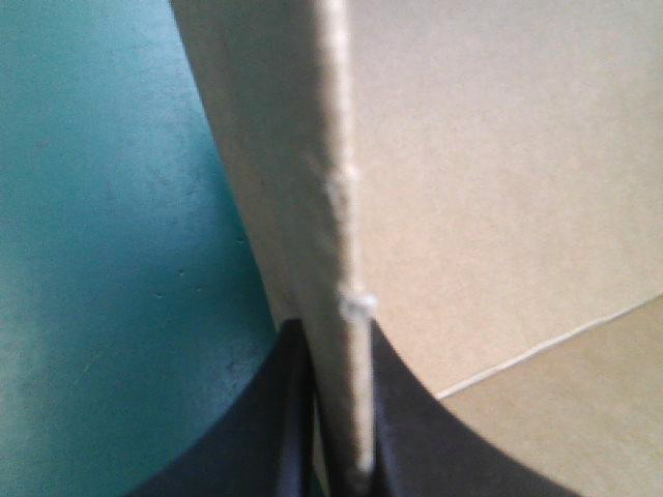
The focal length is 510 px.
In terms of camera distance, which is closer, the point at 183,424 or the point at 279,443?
the point at 279,443

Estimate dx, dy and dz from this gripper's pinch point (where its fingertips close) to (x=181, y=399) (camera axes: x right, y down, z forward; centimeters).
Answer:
(-6.5, 4.6, 10.6)

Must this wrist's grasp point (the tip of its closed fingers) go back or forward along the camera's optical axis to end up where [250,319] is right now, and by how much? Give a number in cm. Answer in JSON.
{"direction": "forward", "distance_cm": 11.4}

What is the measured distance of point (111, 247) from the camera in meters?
0.221

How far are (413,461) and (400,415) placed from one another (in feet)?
0.040

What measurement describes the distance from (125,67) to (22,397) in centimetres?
14.4

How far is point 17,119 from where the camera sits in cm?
21.4

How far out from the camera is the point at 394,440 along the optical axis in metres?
0.070

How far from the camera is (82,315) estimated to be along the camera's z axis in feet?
0.713

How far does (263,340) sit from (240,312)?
0.017 meters

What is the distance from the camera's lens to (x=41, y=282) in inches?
8.44

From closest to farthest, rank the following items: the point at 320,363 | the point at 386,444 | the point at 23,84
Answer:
the point at 386,444, the point at 320,363, the point at 23,84

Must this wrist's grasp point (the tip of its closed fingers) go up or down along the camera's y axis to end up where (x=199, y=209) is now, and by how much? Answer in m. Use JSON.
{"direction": "up", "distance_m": 0.038}

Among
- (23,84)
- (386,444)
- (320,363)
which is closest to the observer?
(386,444)

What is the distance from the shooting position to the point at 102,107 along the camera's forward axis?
8.75 inches

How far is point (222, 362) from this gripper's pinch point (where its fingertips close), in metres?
0.125

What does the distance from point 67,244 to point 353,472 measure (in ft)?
0.573

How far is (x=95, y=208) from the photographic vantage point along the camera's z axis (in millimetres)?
220

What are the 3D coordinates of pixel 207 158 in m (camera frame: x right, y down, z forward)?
(-0.054, -0.029, 0.232)

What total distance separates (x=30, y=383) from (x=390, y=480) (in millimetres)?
202

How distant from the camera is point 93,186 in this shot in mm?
220

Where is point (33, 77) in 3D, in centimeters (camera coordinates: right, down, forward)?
(-12.3, -6.1, 21.6)

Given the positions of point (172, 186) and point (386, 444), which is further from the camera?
point (172, 186)

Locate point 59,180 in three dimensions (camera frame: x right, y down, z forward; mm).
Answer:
(-113, -18, 217)

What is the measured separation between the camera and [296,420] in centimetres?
7.8

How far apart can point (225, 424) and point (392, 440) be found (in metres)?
0.025
